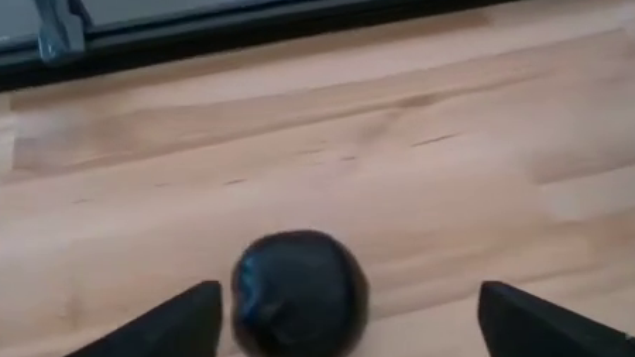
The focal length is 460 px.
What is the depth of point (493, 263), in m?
0.216
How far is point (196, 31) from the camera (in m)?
0.268
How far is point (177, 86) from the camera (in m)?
0.267
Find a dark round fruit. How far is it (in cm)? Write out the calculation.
Position in the image: (298, 304)
Opposite edges: (232, 306), (368, 301)
Size in the image = √((368 - 232)² + (306 - 301)²) = 136 px
Physical size ≈ 5.1 cm
Distance from the camera = focal length · physical size / size in the image = 460 · 5.1 / 136 = 17.2 cm
